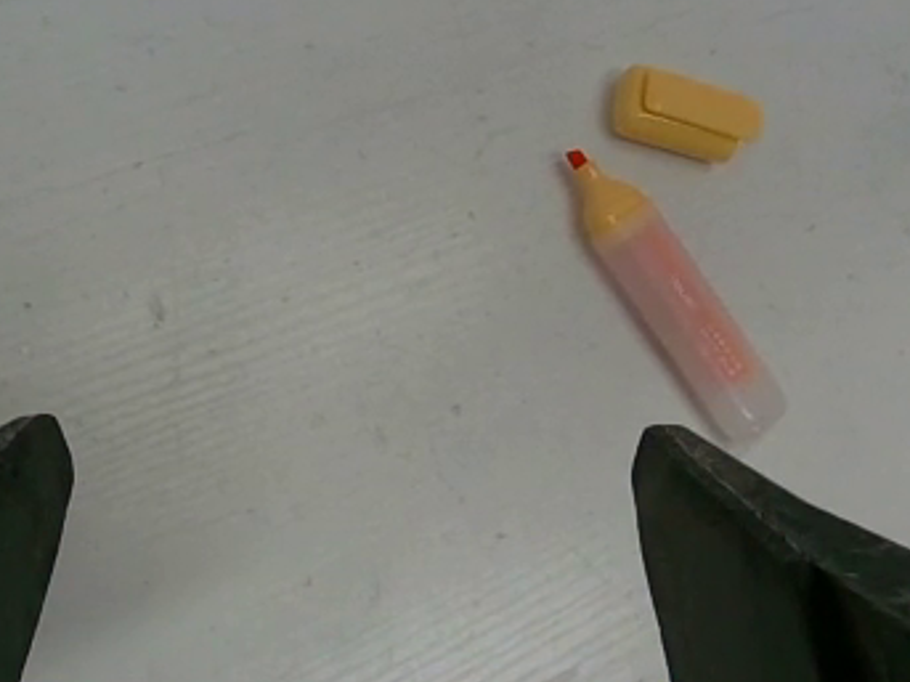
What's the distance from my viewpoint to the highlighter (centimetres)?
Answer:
around 31.5 cm
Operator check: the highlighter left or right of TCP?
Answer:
right
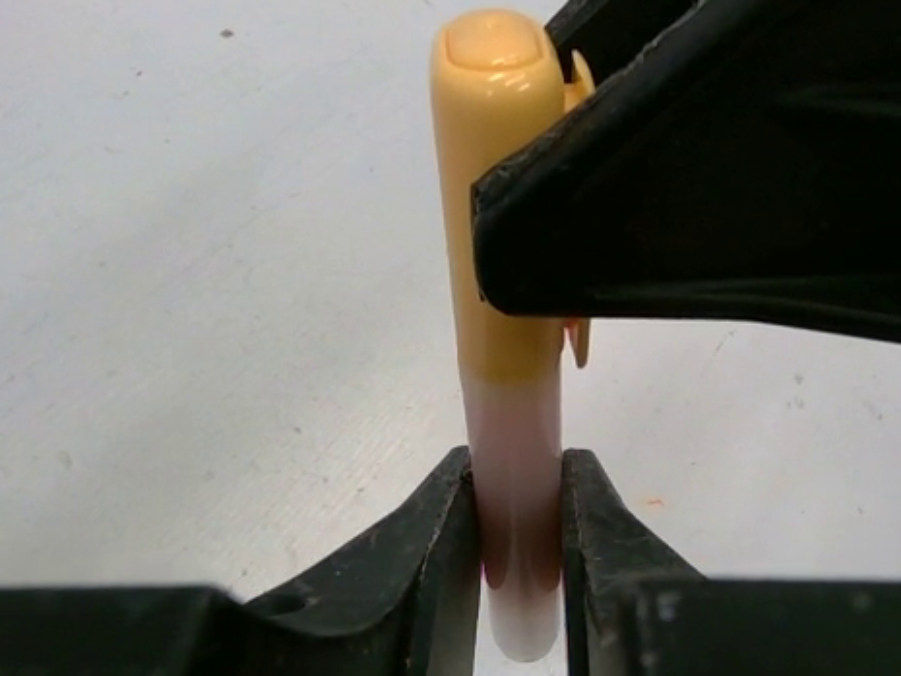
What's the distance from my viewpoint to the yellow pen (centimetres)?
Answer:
around 7.6 cm
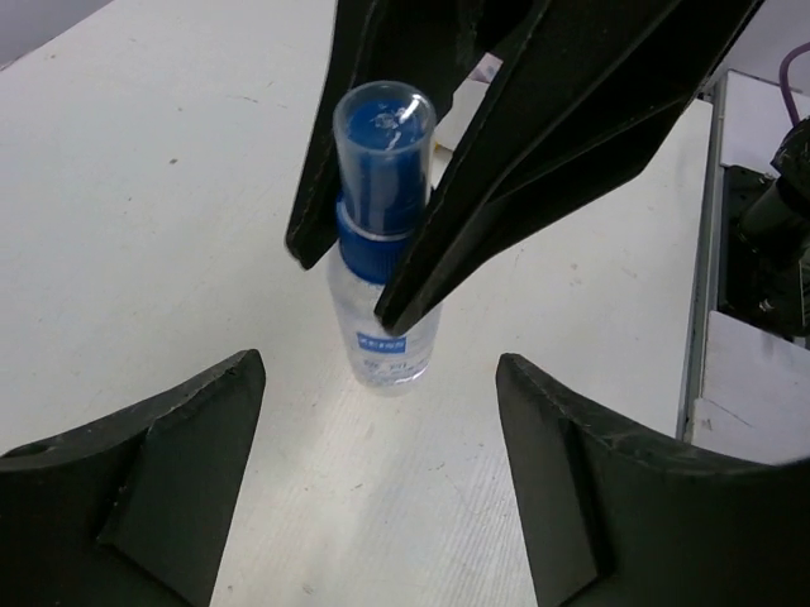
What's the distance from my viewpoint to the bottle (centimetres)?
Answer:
around 8.2 cm
